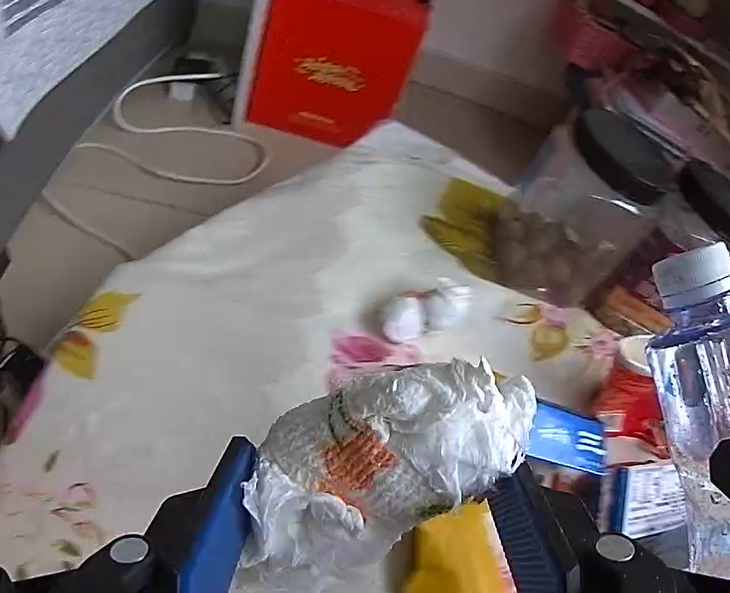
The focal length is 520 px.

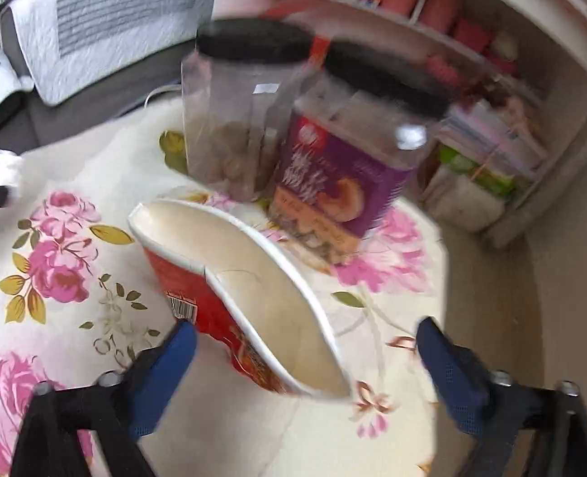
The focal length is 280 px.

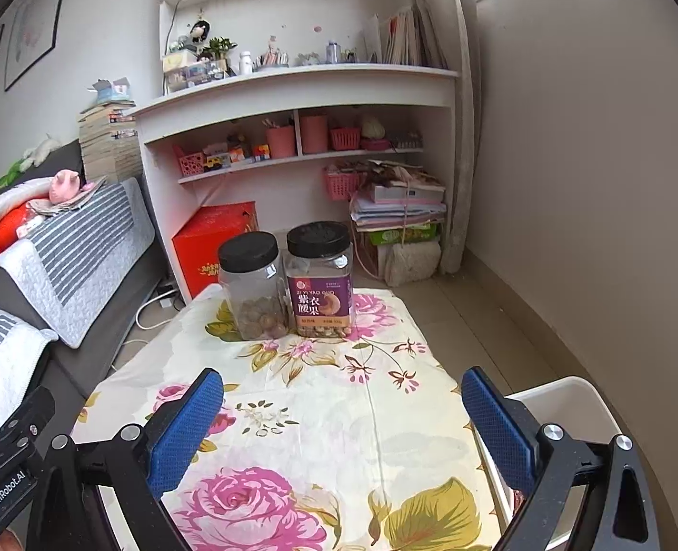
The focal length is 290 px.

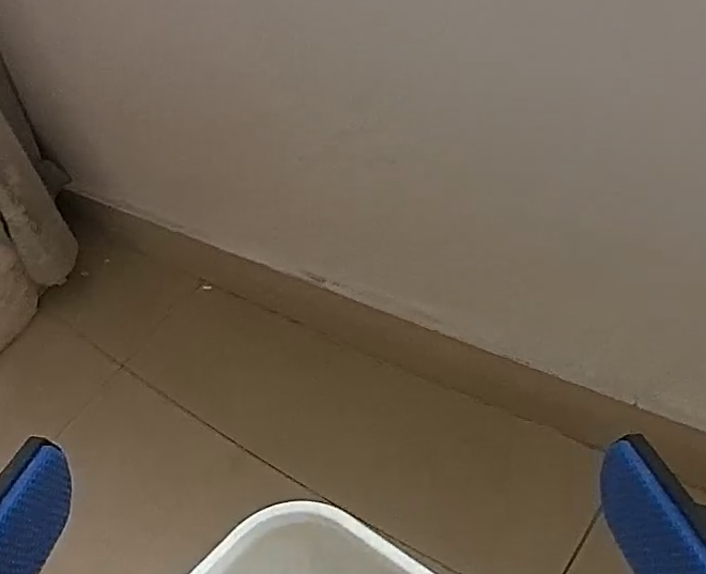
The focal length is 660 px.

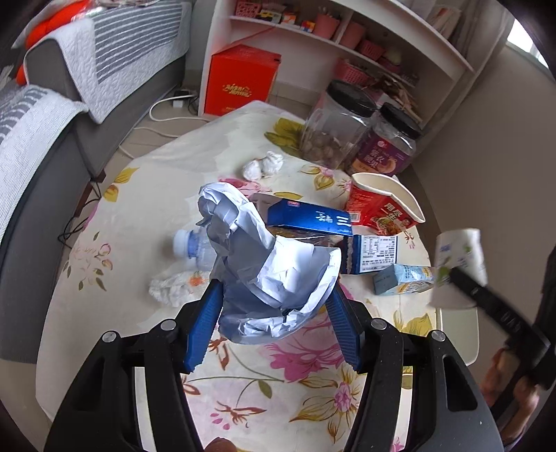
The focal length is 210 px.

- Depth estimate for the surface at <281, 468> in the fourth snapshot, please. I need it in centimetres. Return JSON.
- {"value_cm": 66.1}
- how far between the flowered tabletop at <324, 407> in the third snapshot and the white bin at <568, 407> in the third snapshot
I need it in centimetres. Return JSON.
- {"value_cm": 39.5}
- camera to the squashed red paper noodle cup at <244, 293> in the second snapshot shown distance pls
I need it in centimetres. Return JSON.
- {"value_cm": 12.5}
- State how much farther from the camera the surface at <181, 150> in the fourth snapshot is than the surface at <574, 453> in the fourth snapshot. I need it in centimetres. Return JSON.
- {"value_cm": 11.8}
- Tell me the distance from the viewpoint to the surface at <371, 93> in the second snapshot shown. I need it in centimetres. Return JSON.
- {"value_cm": 14.3}
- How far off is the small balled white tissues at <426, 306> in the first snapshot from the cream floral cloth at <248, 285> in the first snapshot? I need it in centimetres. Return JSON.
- {"value_cm": 13.4}
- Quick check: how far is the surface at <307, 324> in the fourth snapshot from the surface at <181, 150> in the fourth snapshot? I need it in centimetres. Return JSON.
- {"value_cm": 25.1}
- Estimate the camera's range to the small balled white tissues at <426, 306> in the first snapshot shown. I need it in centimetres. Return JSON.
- {"value_cm": 38.6}
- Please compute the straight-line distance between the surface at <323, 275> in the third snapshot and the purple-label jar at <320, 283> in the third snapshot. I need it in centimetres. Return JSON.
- {"value_cm": 1.3}
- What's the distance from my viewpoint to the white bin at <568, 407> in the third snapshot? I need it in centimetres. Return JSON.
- {"value_cm": 33.1}
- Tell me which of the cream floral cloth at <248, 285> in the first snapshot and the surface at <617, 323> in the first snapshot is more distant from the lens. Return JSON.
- {"value": "surface at <617, 323> in the first snapshot"}
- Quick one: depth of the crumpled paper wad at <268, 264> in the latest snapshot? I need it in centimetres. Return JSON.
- {"value_cm": 9.7}
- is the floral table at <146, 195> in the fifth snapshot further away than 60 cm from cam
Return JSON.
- {"value": false}
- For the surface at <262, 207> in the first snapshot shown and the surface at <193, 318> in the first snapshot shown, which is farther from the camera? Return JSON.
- {"value": "surface at <262, 207> in the first snapshot shown"}
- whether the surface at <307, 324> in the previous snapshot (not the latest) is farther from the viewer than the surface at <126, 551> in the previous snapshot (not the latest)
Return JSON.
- {"value": true}
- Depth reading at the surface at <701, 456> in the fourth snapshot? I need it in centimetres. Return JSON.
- {"value_cm": 48.9}
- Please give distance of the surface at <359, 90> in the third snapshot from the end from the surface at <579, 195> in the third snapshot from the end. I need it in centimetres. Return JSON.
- {"value_cm": 64.9}
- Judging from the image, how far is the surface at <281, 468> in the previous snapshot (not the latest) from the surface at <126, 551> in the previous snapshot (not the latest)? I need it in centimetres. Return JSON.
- {"value_cm": 19.3}
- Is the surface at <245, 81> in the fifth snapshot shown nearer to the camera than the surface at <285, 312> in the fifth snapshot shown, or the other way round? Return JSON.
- {"value": "surface at <285, 312> in the fifth snapshot shown"}
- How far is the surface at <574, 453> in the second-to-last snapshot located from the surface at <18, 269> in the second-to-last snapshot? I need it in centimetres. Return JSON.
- {"value_cm": 78.5}
